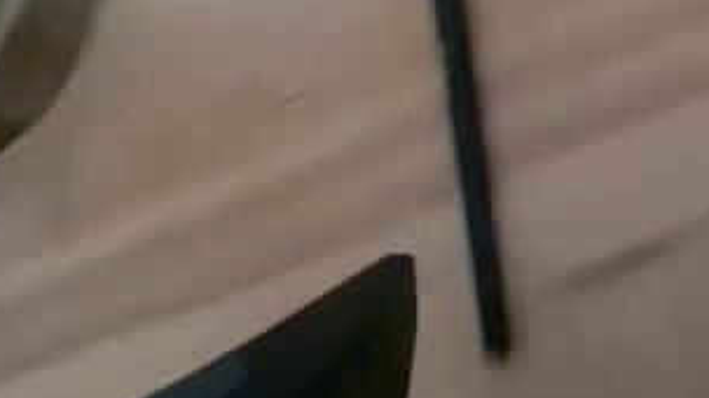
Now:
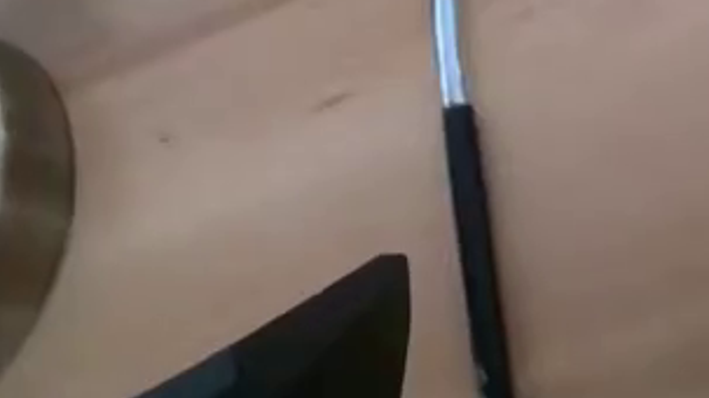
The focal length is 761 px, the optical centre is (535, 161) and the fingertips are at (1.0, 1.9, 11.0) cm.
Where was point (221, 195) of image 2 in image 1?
out of view
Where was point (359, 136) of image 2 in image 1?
out of view
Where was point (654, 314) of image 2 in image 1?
out of view
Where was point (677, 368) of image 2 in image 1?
[617, 34]
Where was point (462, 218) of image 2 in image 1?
out of view
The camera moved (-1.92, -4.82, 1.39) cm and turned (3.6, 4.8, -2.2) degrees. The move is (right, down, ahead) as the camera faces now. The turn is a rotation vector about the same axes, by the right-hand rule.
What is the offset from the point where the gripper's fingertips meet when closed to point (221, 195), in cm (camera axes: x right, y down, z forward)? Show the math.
Match in image 1: out of view, so can't triangulate
Estimated depth ≈ 15.2 cm
Right of the camera = (x - centre x) · depth / focal length = (221 - 535) · 15.2 / 761 = -6.3 cm
Down from the camera = (y - centre y) · depth / focal length = (195 - 161) · 15.2 / 761 = 0.7 cm
From the fingertips = (right, down, depth) - fingertips = (-6.3, 0.7, 15.2) - (1.0, 1.9, 11.0) = (-7.3, -1.2, 4.2) cm
Would the fingertips close on that exact spot? no
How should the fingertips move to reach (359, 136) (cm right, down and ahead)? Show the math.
Match in image 1: out of view, so can't triangulate
Estimated depth ≈ 14.9 cm
Right of the camera = (x - centre x) · depth / focal length = (359 - 535) · 14.9 / 761 = -3.4 cm
Down from the camera = (y - centre y) · depth / focal length = (136 - 161) · 14.9 / 761 = -0.5 cm
From the fingertips = (right, down, depth) - fingertips = (-3.4, -0.5, 14.9) - (1.0, 1.9, 11.0) = (-4.4, -2.4, 3.9) cm
Would the fingertips close on that exact spot? no
